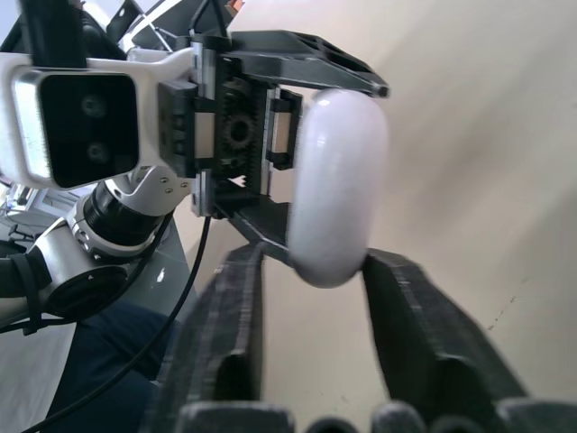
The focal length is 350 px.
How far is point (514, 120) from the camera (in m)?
0.191
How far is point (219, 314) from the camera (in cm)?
6.4
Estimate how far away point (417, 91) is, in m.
0.248
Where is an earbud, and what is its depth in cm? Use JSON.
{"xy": [343, 134], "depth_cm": 7.8}
